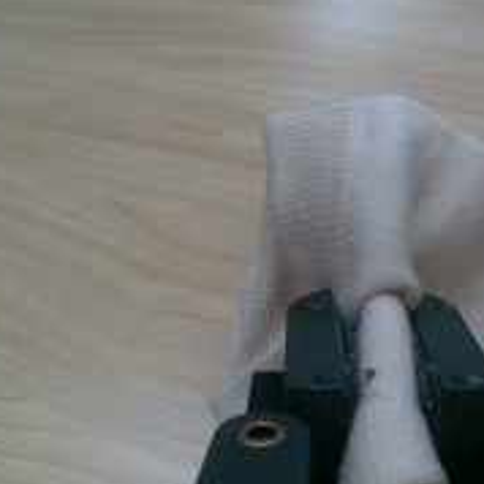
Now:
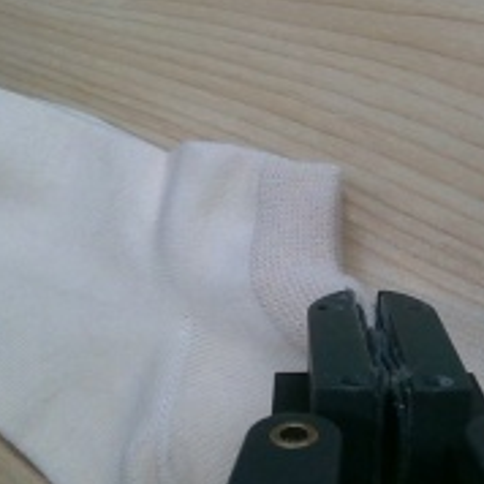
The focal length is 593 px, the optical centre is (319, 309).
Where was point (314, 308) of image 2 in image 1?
on the gripper
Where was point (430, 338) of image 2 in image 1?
on the gripper
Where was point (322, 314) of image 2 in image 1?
on the gripper
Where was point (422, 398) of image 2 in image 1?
on the gripper
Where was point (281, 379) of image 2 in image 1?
on the gripper
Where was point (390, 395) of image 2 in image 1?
on the gripper
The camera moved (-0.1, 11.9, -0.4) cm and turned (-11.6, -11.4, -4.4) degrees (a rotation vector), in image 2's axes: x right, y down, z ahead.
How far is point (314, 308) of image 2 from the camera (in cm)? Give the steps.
Same point in image 1: it moves with the camera, so can't triangulate
Depth ≈ 9.4 cm
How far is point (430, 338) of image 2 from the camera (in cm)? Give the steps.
Same point in image 1: it moves with the camera, so can't triangulate
Depth ≈ 8.6 cm
